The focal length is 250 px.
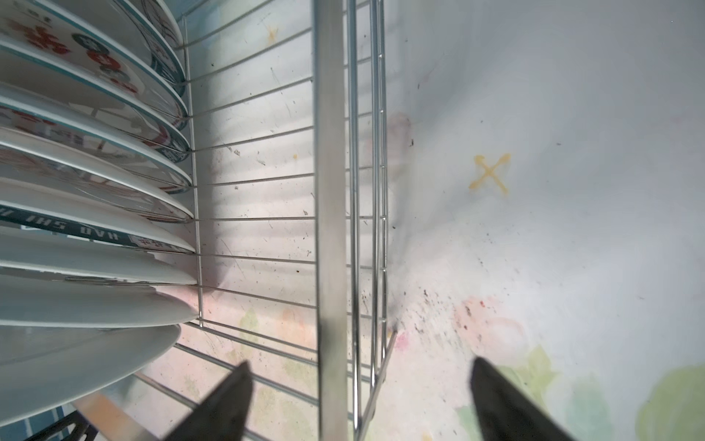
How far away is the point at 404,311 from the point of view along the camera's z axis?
7.01 inches

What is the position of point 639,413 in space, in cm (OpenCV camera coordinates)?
(14.3, 8.6, 12.5)

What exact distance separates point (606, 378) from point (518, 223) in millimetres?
86

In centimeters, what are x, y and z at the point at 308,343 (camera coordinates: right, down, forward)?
(-4.4, 9.4, 22.1)

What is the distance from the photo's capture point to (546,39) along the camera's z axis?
0.131 meters

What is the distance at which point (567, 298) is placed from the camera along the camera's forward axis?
135 millimetres

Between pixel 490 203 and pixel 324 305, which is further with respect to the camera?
pixel 490 203

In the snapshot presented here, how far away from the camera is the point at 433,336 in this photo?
6.69 inches

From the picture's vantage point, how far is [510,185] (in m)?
0.143

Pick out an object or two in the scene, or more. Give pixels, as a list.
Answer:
- plates (96, 244)

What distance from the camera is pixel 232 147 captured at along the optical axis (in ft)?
0.824

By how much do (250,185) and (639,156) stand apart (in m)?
0.270

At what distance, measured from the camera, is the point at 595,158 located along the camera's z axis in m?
0.126

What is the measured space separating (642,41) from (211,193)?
0.334 metres

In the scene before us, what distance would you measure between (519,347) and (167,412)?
456 millimetres

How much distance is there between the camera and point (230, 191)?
0.841 feet

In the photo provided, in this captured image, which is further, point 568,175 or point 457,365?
point 457,365

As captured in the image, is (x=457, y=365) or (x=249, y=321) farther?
(x=249, y=321)
